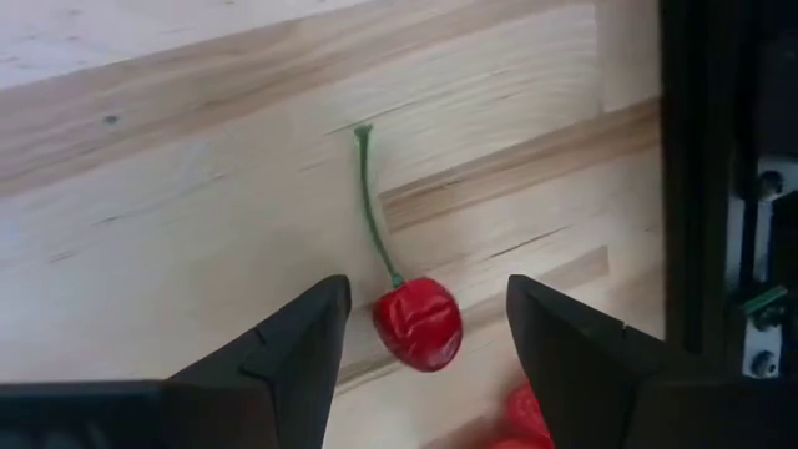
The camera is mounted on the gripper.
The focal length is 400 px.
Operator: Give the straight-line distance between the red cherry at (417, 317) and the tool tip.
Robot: approximately 0.9 cm
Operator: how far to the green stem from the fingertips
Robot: approximately 4.6 cm
